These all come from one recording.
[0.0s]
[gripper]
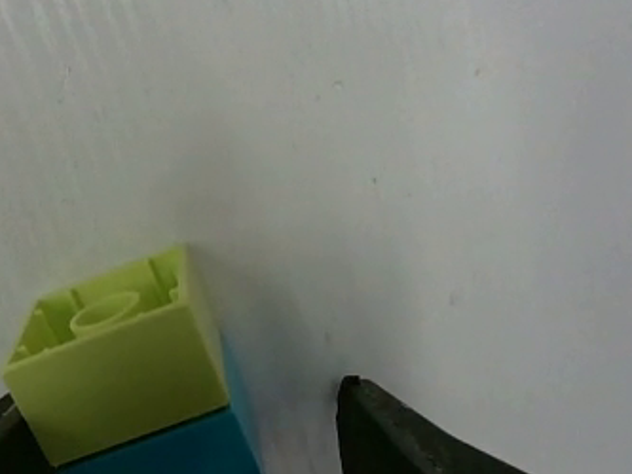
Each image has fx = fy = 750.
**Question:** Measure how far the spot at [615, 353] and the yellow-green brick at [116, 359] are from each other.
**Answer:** About 10.5 cm

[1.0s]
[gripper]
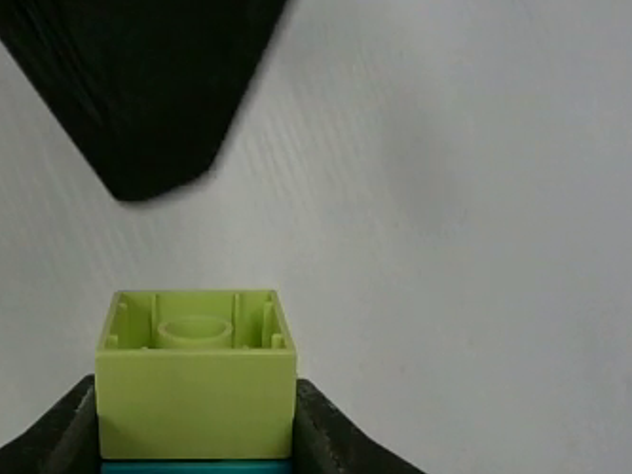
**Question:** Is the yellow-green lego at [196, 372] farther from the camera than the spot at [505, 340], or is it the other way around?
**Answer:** The spot at [505, 340]

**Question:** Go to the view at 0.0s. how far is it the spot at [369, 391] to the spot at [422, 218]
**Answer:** About 3.5 cm

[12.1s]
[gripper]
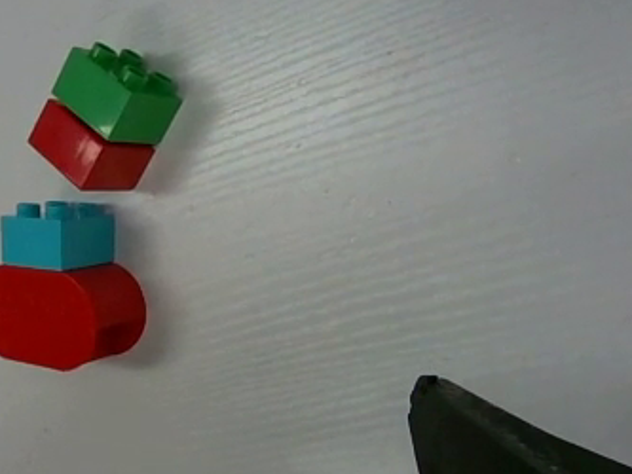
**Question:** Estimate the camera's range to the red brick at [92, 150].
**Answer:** About 25.4 cm

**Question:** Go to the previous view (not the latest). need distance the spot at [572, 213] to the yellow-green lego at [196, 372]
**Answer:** About 19.3 cm

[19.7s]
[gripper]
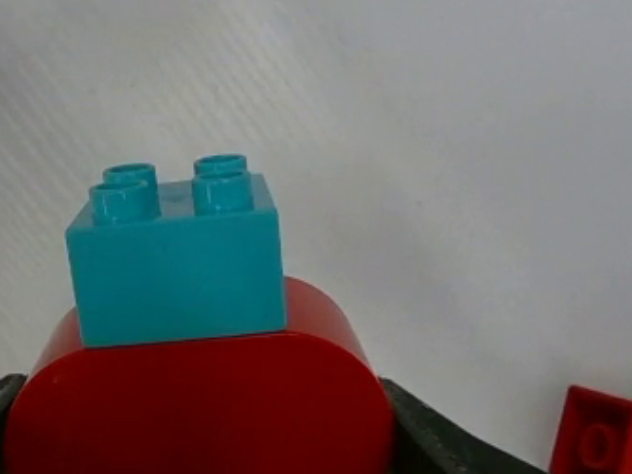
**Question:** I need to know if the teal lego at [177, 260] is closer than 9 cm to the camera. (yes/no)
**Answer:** No

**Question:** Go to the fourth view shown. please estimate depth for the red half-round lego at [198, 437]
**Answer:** About 11.3 cm

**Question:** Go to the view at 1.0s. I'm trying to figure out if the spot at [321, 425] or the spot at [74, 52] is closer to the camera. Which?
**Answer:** The spot at [74, 52]

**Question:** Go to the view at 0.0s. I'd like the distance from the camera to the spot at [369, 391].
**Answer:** About 13.3 cm

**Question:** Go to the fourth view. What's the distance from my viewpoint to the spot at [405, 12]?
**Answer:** About 23.6 cm

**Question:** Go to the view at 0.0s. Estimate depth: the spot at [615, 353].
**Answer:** About 16.3 cm

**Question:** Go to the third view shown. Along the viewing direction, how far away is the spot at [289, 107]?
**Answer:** About 25.8 cm

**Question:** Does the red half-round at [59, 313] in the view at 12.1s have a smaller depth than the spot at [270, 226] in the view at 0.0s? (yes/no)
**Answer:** No

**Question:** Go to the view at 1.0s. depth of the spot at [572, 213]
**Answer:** About 27.3 cm

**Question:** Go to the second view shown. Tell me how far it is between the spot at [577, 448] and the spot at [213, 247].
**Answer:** About 14.5 cm

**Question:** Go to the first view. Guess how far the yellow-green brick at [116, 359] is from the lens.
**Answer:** About 11.0 cm

